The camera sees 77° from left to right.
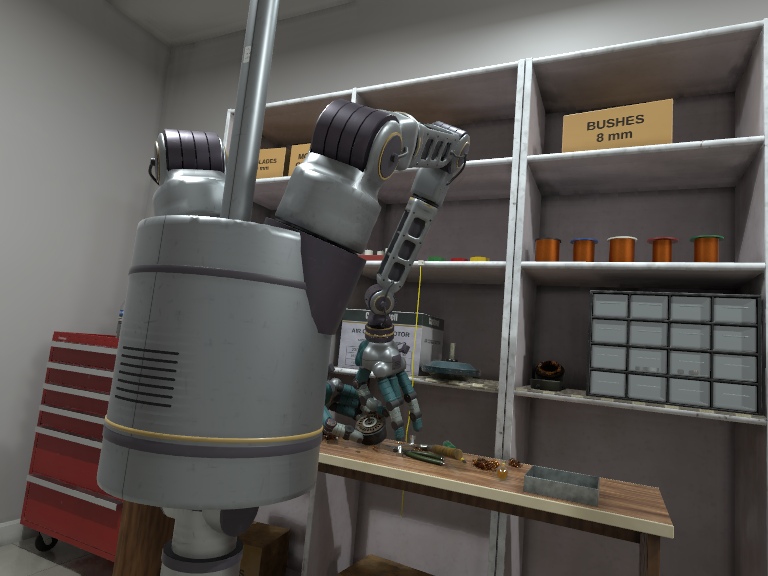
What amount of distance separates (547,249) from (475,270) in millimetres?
236

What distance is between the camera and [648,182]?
160.8cm

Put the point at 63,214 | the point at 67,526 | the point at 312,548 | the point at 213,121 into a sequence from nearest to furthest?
1. the point at 312,548
2. the point at 67,526
3. the point at 63,214
4. the point at 213,121

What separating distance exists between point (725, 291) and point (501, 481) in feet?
3.278

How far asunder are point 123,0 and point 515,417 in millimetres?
2793

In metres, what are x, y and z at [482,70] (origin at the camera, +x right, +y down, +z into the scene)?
(0.332, -0.733, 1.640)

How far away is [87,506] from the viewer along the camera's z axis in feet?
6.463

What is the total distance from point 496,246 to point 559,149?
0.429 metres

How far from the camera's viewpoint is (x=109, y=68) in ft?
8.470

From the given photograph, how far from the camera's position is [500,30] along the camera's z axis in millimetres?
2034

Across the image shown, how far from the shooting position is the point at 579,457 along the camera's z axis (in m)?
1.647

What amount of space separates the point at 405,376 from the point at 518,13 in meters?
1.597

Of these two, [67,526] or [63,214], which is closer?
[67,526]

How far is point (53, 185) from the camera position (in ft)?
7.687

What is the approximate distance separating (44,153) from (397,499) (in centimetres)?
224.6

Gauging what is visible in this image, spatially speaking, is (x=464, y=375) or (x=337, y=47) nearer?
(x=464, y=375)

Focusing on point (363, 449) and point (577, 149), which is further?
point (577, 149)

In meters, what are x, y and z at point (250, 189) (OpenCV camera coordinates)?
(-0.234, -0.173, 0.853)

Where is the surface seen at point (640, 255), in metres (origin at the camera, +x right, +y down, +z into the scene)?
(0.876, -0.111, 1.662)

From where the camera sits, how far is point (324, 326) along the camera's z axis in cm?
79.8

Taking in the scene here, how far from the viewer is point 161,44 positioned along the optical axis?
2.868m

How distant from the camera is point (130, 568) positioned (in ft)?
5.222

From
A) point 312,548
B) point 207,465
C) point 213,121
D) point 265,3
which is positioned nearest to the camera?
point 207,465
